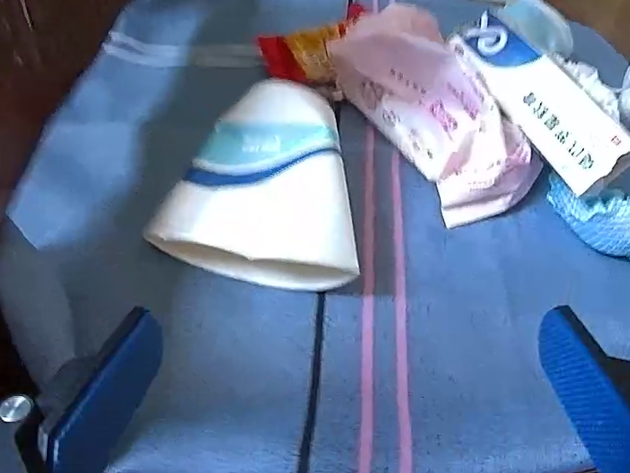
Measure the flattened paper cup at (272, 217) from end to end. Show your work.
True size ≈ 8.2 cm
Endpoints: (234, 278), (335, 120)
Size in the image = √((335 - 234)² + (278 - 120)²) = 188 px
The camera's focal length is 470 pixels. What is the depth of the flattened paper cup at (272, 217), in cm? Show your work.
Distance from the camera = focal length · true size / size in the image = 470 · 8.2 / 188 = 20.5 cm
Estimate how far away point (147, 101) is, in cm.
27.5
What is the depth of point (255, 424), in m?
0.150
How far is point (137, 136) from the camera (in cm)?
25.2
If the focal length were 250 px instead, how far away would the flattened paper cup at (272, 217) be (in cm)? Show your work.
Distance from the camera = focal length · true size / size in the image = 250 · 8.2 / 188 = 10.9 cm
